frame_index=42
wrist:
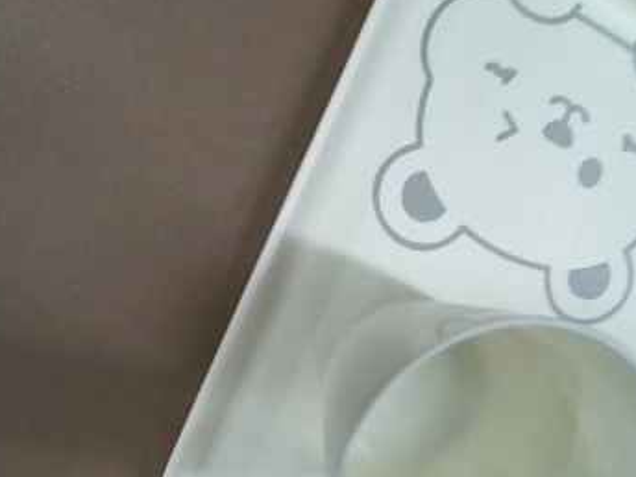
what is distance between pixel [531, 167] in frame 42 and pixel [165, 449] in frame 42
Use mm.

139 millimeters

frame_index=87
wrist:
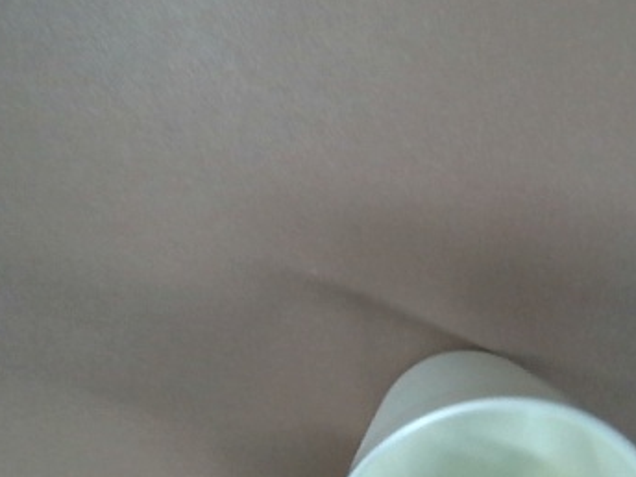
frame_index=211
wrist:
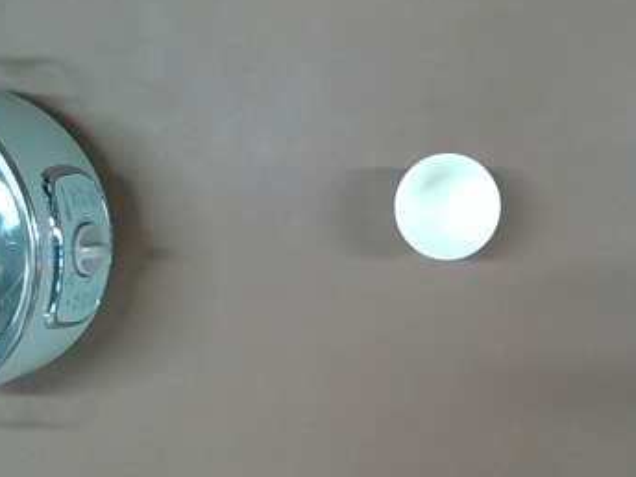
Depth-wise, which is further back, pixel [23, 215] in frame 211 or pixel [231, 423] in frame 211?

Pixel [231, 423] in frame 211

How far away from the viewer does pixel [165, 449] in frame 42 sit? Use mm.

213 millimeters

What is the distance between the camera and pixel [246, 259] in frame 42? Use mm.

213 millimeters

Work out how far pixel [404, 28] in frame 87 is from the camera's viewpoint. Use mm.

214 millimeters

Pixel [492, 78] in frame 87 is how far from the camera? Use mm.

213 millimeters

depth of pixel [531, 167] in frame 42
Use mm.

218 millimeters

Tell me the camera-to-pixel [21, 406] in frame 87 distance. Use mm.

242 millimeters

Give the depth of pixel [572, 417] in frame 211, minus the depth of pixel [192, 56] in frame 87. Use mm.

374 millimeters

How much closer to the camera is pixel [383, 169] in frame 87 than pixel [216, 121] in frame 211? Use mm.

405 millimeters

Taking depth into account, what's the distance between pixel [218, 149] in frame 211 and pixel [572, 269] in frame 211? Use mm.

316 millimeters

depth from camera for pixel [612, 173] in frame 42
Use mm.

222 millimeters

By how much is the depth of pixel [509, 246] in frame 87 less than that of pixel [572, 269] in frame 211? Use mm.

370 millimeters

